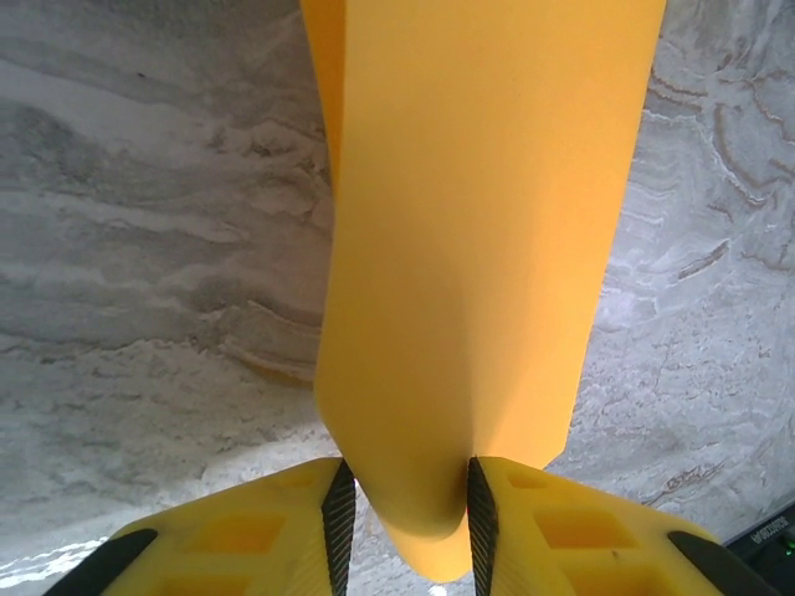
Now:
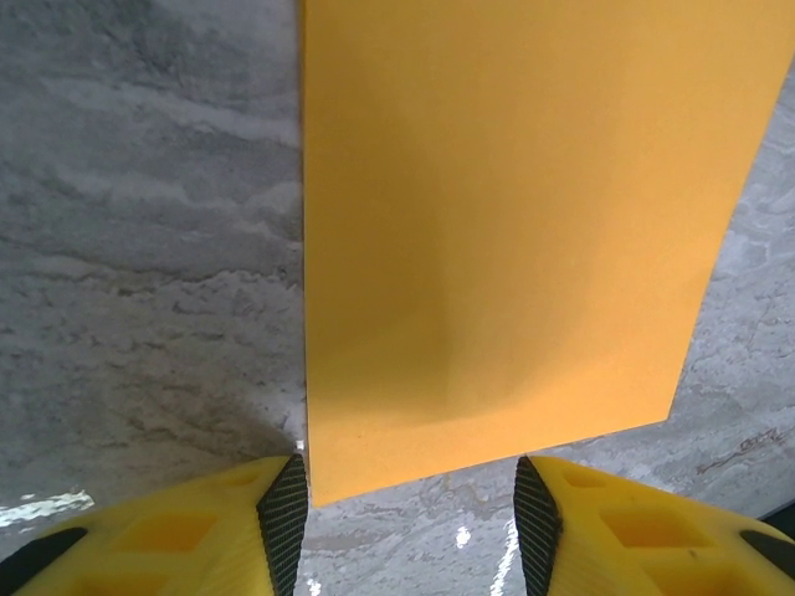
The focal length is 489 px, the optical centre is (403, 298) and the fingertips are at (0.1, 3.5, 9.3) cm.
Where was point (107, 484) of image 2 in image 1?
[28, 538]
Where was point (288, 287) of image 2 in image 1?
[200, 352]
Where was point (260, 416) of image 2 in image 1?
[177, 468]
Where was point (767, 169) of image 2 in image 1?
[640, 236]
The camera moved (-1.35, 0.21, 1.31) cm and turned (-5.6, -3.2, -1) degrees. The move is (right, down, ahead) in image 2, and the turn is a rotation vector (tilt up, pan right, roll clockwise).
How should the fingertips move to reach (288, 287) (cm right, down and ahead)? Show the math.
Match in image 1: (200, 352)
Lens distortion: small
With the camera's turn undone = (200, 352) rotated by (5.6, 3.2, 1) degrees = (232, 300)
Disparity in x = 232 - 288 = -56 px
Pixels from centre = 232 - 403 = -171 px
Depth = (focal length * move right - pixels from centre * move ahead) / disparity = (489 * (-1.35) - (-171) * 1.31) / (-56) = (-660.15 - (-224.01)) / (-56) = -436.14 / (-56) = 7.8 cm
Right of the camera = (x - centre x) * depth / focal length = (288 - 403) * 7.8 / 489 = -1.8 cm
Down from the camera = (y - centre y) * depth / focal length = (287 - 298) * 7.8 / 489 = -0.2 cm
From the fingertips = (right, down, depth) - fingertips = (-1.8, -0.2, 7.8) - (0.1, 3.5, 9.3) = (-1.9, -3.7, -1.5) cm
Between the fingers? no
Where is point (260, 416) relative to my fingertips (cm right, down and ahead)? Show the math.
Match in image 1: (177, 468)
Lens distortion: small
With the camera's turn undone = (177, 468) rotated by (5.6, 3.2, 1) degrees = (213, 409)
Disparity in x = 213 - 260 = -47 px
Pixels from centre = 213 - 403 = -190 px
Depth = (focal length * move right - pixels from centre * move ahead) / disparity = (489 * (-1.35) - (-190) * 1.31) / (-47) = (-660.15 - (-248.9)) / (-47) = -411.25 / (-47) = 8.8 cm
Right of the camera = (x - centre x) * depth / focal length = (260 - 403) * 8.8 / 489 = -2.6 cm
Down from the camera = (y - centre y) * depth / focal length = (416 - 298) * 8.8 / 489 = 2.1 cm
From the fingertips = (right, down, depth) - fingertips = (-2.6, 2.1, 8.8) - (0.1, 3.5, 9.3) = (-2.7, -1.4, -0.5) cm
Between the fingers? maybe
